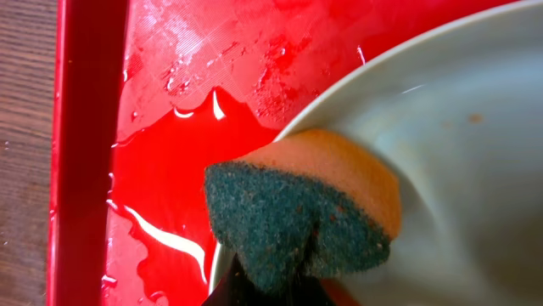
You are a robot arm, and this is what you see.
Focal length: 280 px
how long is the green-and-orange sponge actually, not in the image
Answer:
around 5.5 centimetres
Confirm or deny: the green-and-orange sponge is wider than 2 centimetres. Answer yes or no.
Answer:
yes
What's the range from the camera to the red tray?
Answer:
around 10.1 centimetres
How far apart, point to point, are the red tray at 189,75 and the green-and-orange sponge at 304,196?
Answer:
around 6.4 centimetres
